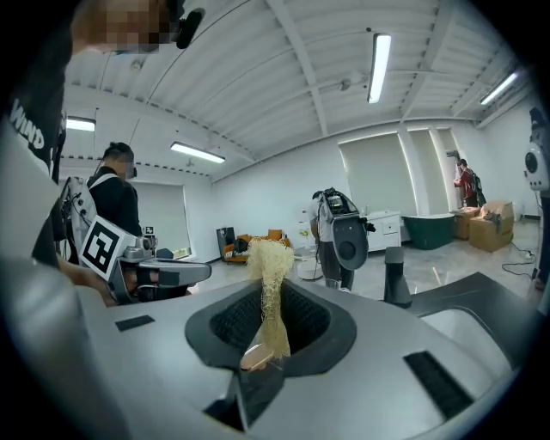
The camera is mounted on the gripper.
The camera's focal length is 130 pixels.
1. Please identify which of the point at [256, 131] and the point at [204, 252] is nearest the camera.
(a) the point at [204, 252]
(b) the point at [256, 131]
b
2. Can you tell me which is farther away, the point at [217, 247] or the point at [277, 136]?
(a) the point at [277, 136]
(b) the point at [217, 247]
b
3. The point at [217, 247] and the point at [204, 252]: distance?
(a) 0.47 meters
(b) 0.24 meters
a
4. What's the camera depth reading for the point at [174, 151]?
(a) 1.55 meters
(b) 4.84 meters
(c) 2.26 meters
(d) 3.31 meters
c
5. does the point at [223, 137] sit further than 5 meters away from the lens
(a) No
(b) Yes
a
